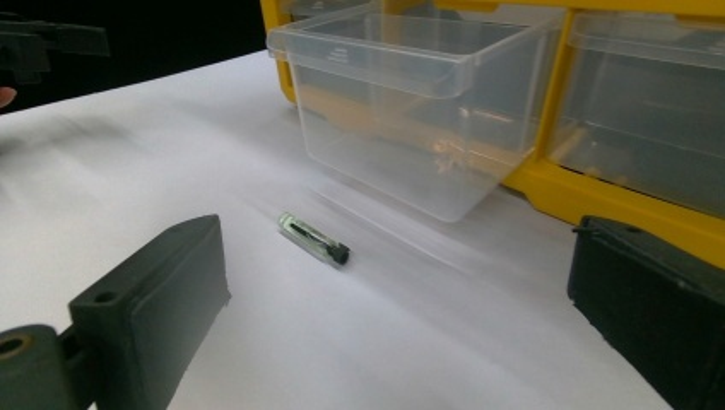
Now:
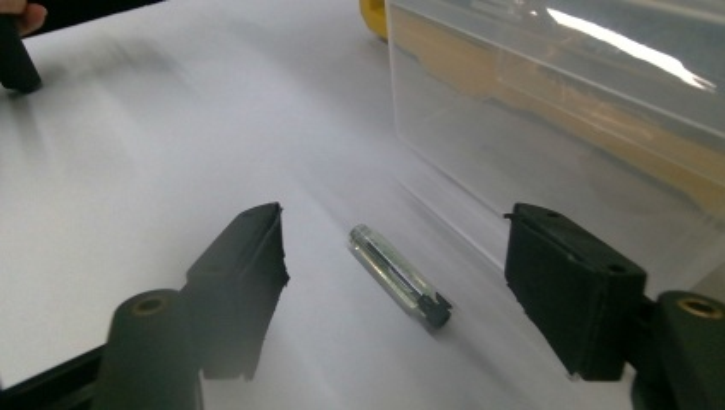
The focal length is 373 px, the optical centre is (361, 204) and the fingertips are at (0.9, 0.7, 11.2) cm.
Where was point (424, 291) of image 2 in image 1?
[332, 243]
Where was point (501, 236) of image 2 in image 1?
[384, 212]
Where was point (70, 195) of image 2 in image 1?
[41, 224]
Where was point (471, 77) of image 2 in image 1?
[360, 123]
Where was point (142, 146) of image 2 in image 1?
[104, 187]
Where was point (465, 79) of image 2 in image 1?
[357, 125]
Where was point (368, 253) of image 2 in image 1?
[293, 230]
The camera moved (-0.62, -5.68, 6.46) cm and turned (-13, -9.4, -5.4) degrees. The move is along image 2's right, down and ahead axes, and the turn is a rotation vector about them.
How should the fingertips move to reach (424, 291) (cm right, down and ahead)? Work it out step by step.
In image 1: (332, 243)
Lens distortion: small
With the camera's turn undone = (332, 243) rotated by (13, 9.4, 5.4) degrees = (394, 158)
Shift in y = 158 - 291 = -133 px
Pixels from centre = 158 - 204 = -46 px
Depth = (focal length * move down - pixels from centre * move ahead) / shift = (373 * (-5.68) - (-46) * 6.46) / (-133) = (-2118.64 - (-297.16)) / (-133) = -1821.48 / (-133) = 13.7 cm
Right of the camera = (x - centre x) * depth / focal length = (424 - 361) * 13.7 / 373 = 2.3 cm
Down from the camera = (y - centre y) * depth / focal length = (291 - 204) * 13.7 / 373 = 3.2 cm
Offset = (right, down, depth) - fingertips = (2.3, 3.2, 13.7) - (0.9, 0.7, 11.2) = (1.4, 2.5, 2.5) cm
Is that point where the fingertips would close? no
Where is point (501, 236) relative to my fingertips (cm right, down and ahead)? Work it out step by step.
In image 1: (384, 212)
Lens distortion: small
With the camera's turn undone = (384, 212) rotated by (13, 9.4, 5.4) degrees = (451, 131)
Shift in y = 131 - 236 = -105 px
Pixels from centre = 131 - 204 = -73 px
Depth = (focal length * move down - pixels from centre * move ahead) / shift = (373 * (-5.68) - (-73) * 6.46) / (-105) = (-2118.64 - (-471.58)) / (-105) = -1647.06 / (-105) = 15.7 cm
Right of the camera = (x - centre x) * depth / focal length = (501 - 361) * 15.7 / 373 = 5.9 cm
Down from the camera = (y - centre y) * depth / focal length = (236 - 204) * 15.7 / 373 = 1.3 cm
Offset = (right, down, depth) - fingertips = (5.9, 1.3, 15.7) - (0.9, 0.7, 11.2) = (5.0, 0.6, 4.5) cm
Is that point where the fingertips would close? no
